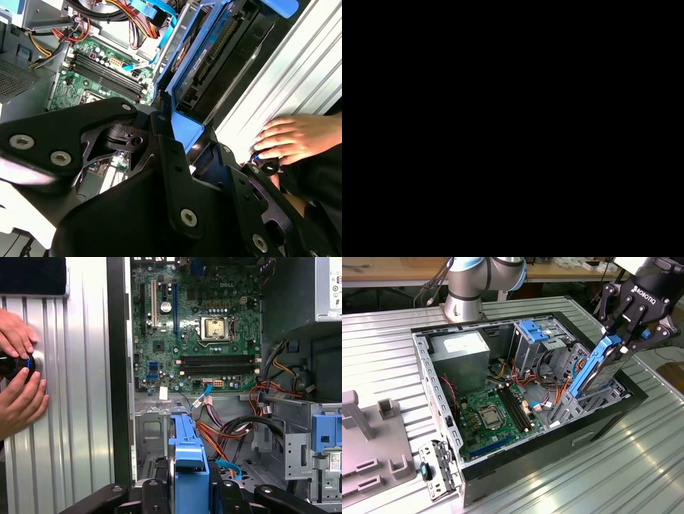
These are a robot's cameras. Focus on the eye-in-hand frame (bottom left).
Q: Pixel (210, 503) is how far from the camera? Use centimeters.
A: The depth is 12.2 cm.
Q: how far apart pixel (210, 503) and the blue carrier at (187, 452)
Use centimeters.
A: Looks like 3.1 cm.
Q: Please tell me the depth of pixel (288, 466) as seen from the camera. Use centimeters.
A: 27.3 cm or so.
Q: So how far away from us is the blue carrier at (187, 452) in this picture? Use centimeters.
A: I'd say 13.4 cm.
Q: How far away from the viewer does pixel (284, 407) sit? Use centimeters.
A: The camera is 32.9 cm from pixel (284, 407).
